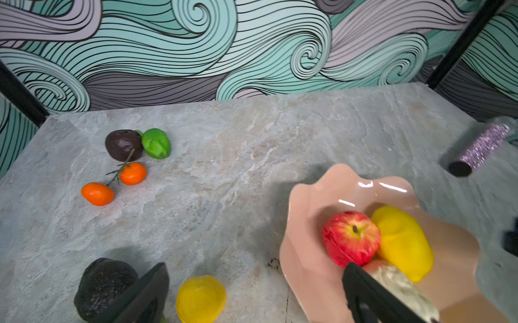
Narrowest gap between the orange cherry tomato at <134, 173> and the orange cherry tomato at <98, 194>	2.1 centimeters
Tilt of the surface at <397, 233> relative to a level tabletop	31°
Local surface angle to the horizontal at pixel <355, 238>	12°
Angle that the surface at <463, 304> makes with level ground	51°
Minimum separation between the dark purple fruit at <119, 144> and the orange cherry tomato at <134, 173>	1.6 centimeters
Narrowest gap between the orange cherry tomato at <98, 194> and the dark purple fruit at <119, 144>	6.0 centimeters
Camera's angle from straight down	41°
